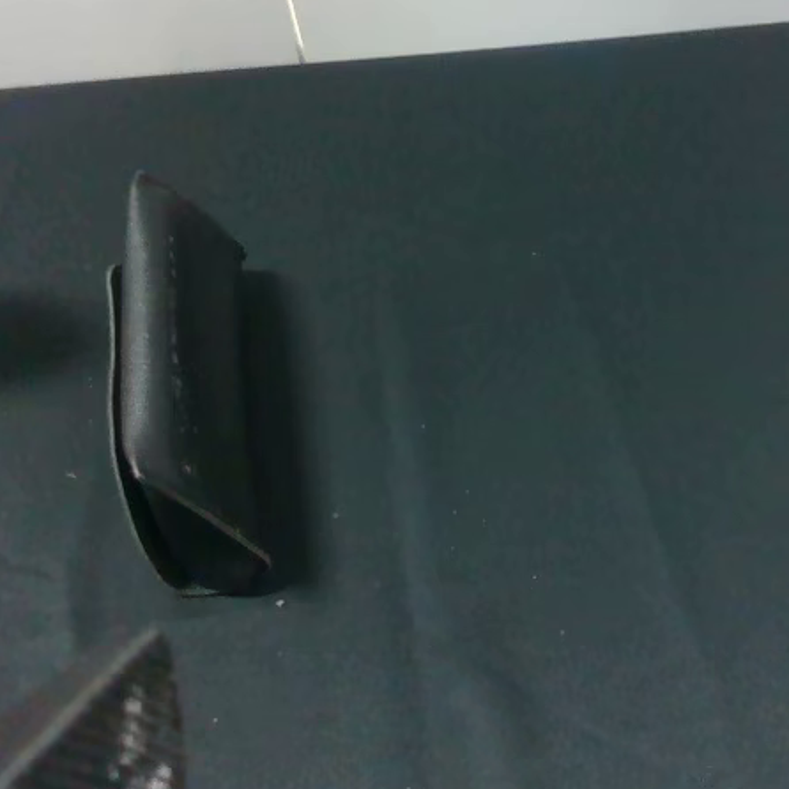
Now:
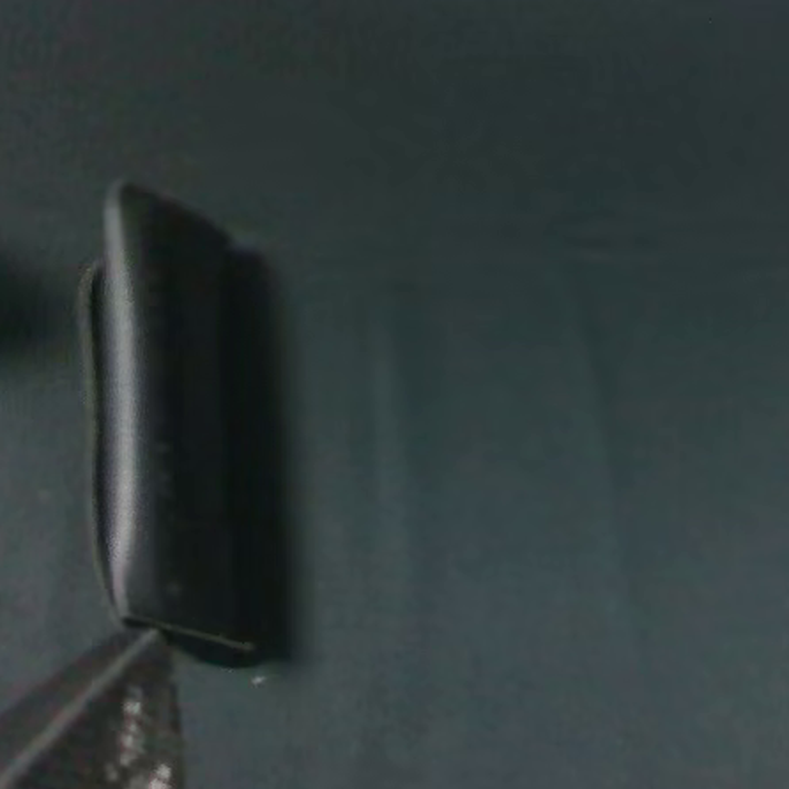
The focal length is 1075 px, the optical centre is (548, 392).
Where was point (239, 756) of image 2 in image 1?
[266, 676]
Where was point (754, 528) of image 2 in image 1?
[769, 423]
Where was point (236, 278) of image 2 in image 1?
[251, 292]
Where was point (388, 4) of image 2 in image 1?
[377, 92]
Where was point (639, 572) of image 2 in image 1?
[659, 473]
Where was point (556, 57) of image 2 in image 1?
[527, 107]
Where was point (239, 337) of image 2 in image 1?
[255, 334]
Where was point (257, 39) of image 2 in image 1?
[265, 129]
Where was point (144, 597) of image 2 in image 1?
[158, 468]
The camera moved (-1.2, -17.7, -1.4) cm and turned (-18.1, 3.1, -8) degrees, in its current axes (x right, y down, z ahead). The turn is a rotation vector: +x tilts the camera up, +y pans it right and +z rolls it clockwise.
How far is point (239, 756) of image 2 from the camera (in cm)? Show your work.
Match in image 1: (266, 676)
Lens distortion: small
Corrected for the turn = (266, 676) rotated by (18.1, -3.1, 8) degrees = (198, 287)
Disparity in y = 287 - 756 = -469 px
Pixels from centre = 287 - 392 = -105 px
Depth = (focal length · move down - pixels from centre · move ahead) / disparity = (1075 · (-17.7) - (-105) · (-1.4)) / (-469) = (-19027.5 - 147) / (-469) = -19174.5 / (-469) = 40.9 cm
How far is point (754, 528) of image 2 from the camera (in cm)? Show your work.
Match in image 1: (769, 423)
Lens distortion: small
Corrected for the turn = (769, 423) rotated by (18.1, -3.1, 8) degrees = (733, 105)
Disparity in y = 105 - 528 = -423 px
Pixels from centre = 105 - 392 = -287 px
Depth = (focal length · move down - pixels from centre · move ahead) / disparity = (1075 · (-17.7) - (-287) · (-1.4)) / (-423) = (-19027.5 - 401.8) / (-423) = -19429.3 / (-423) = 45.9 cm
